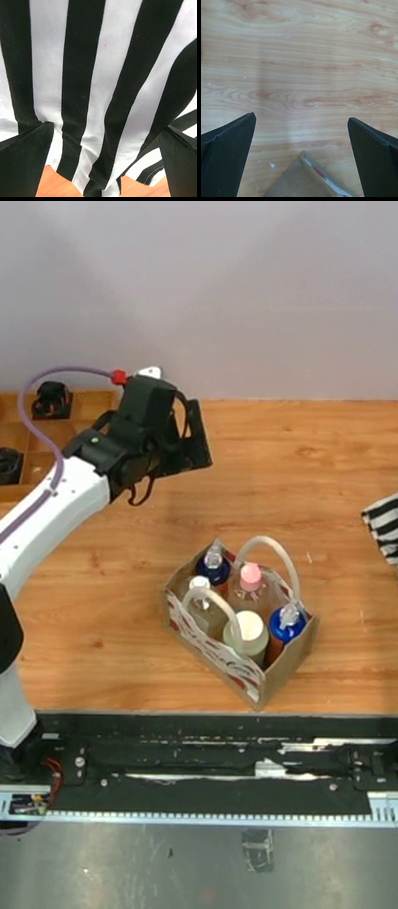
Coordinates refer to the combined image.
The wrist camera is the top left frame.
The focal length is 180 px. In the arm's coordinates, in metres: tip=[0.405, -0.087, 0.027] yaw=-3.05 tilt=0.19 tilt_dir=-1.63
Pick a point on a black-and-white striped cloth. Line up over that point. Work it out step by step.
Black-and-white striped cloth: at (105, 87)
Where the gripper would land: (104, 126)
Error right in the picture ≈ 0.001 m
Error up in the picture ≈ 0.045 m
Picture right, in the arm's axes = (cos(yaw), sin(yaw)) = (cos(-3.05), sin(-3.05)) = (-0.996, -0.091)
Picture up, in the arm's axes = (-sin(yaw), cos(yaw)) = (0.091, -0.996)
Move = error right * picture right + error up * picture up = 0.001 * (-0.996, -0.091) + 0.045 * (0.091, -0.996) = (0.003, -0.045) m
Target = tip + move = (0.405, -0.087) + (0.003, -0.045) = (0.408, -0.132) m
Distance to move = sqrt(0.003^2 + (-0.045)^2) = 0.045 m
Already lined up (within 0.02 m)? 0.045 >= 0.02, so no
